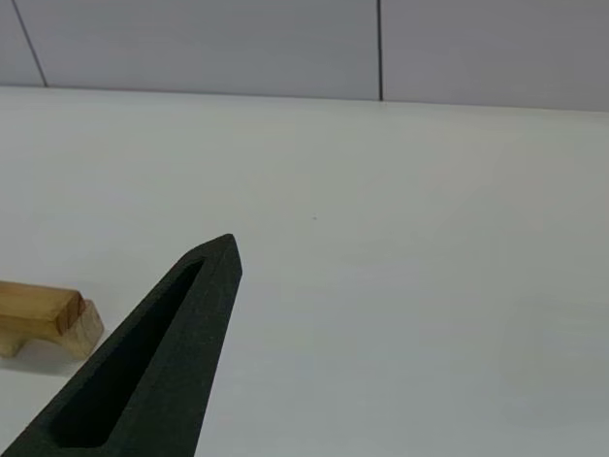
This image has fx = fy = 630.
Q1. depth from camera for the spot at pixel (451, 278)
[centimetres]
A1. 45.2 centimetres

Q2. Q: distance between the spot at pixel (541, 370) and the spot at pixel (279, 419)? [centimetres]
A2. 16.4 centimetres

Q3. Let me know whether the spot at pixel (243, 86) is farther from the camera than 100 centimetres.
A3. no

Q4. What is the depth value of the spot at pixel (279, 419)? [centimetres]
A4. 36.6 centimetres

Q5. How far does the spot at pixel (541, 370) lie from the point of view of this shot? [centimetres]
A5. 37.0 centimetres

Q6. depth from camera for the spot at pixel (26, 126)
[centimetres]
A6. 72.2 centimetres

Q7. Camera distance of the spot at pixel (156, 261)? [centimetres]
A7. 50.6 centimetres

Q8. Can you tell how far the spot at pixel (387, 75) is from the camera? [centimetres]
A8. 69.5 centimetres

